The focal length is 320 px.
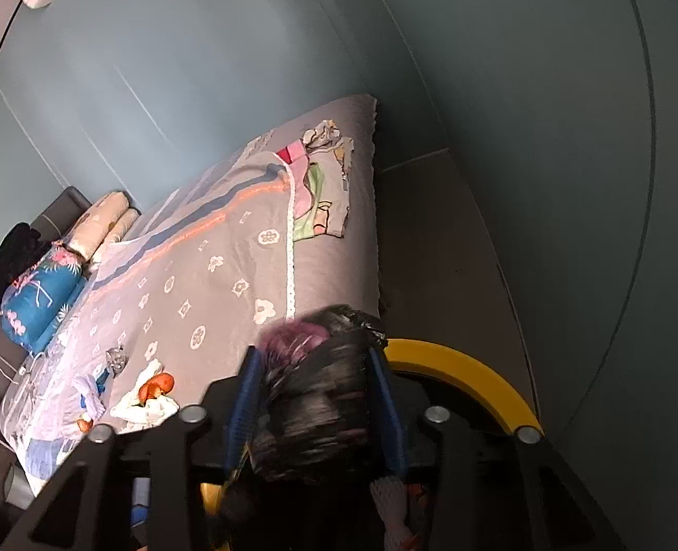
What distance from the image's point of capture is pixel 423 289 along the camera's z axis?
3.280 feet

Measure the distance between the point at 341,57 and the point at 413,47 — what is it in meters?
0.371

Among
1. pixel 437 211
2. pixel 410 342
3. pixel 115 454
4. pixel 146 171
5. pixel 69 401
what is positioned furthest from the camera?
pixel 146 171

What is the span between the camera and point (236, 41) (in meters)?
1.217

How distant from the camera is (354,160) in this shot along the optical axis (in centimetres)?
84.6

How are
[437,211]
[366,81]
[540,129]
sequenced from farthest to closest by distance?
1. [366,81]
2. [437,211]
3. [540,129]

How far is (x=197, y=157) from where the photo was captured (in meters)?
1.724

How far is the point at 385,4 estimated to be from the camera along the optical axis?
1.048 m

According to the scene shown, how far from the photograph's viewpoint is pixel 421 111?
56.20 inches

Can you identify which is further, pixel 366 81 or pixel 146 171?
pixel 146 171

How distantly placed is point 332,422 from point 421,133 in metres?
1.679

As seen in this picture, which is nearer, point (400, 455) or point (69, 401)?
point (400, 455)

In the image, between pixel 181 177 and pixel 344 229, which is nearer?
pixel 344 229

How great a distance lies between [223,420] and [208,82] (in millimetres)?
1819

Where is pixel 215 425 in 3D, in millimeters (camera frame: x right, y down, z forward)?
(-30, 38, 69)

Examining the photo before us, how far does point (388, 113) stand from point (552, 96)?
142.2 cm

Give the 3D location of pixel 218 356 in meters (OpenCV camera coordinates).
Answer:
(-0.180, 0.123, 0.444)

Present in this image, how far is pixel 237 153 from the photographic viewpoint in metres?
1.563

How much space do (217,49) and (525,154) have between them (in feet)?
5.223

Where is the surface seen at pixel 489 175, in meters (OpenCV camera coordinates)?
(0.384, -0.249, 0.710)

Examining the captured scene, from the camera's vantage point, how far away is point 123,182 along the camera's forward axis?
1866mm

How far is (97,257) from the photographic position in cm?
157.2

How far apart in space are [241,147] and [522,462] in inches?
72.63
